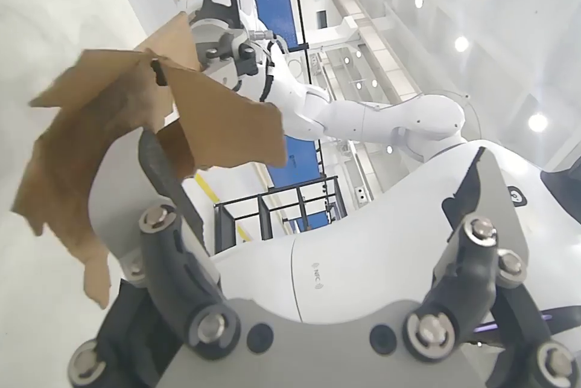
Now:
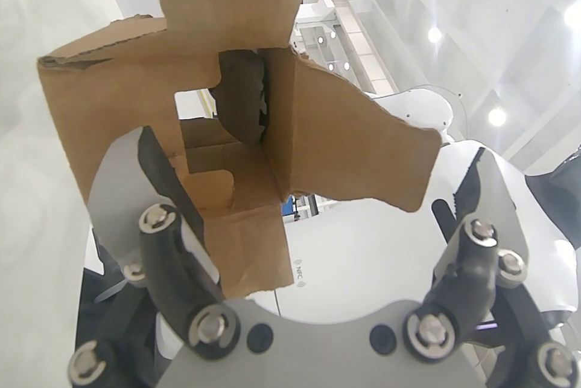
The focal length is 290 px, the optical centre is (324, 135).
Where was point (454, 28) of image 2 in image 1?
[482, 35]
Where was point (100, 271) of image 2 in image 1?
hidden
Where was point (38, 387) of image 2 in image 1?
hidden
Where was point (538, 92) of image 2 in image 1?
[579, 92]
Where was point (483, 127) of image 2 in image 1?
[523, 133]
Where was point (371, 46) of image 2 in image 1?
[398, 61]
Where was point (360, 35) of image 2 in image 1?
[385, 52]
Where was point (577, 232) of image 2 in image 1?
out of view
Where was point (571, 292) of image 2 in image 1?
out of view
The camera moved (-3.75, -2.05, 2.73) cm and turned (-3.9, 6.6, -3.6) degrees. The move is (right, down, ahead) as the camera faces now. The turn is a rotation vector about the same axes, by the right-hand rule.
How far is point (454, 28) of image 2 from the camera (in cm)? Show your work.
Same point in image 1: (482, 35)
Lens distortion: small
Without the rotation = (482, 35) rotated by (3.9, -6.6, 3.6) degrees = (451, 27)
Shift in x = 451 - 454 = -3 px, too small to triangulate
Depth: about 477.7 cm
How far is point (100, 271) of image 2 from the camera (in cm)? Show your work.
Same point in image 1: hidden, so can't triangulate
Depth: about 68.3 cm
